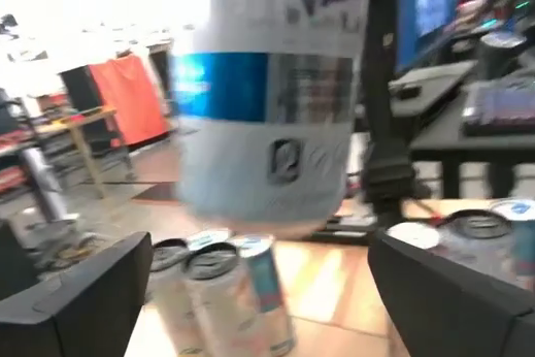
Query: Please estimate the fingertips' distance from the blue can located at column 527, row 213. (in inches) Reply in plain English.
Result: Roughly 15.1 inches.
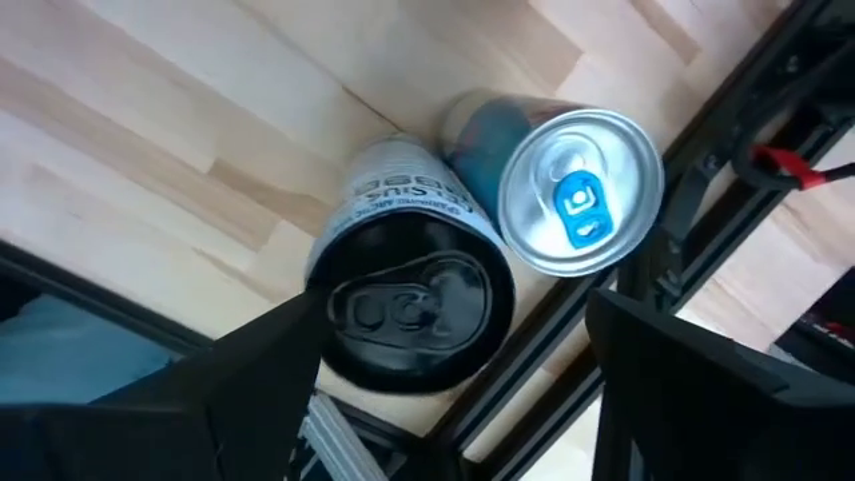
Query: Please estimate the fingertips' distance from the tall can located at column 553, row 161. (in inches) Reply in plain English.
Result: Roughly 2.0 inches.
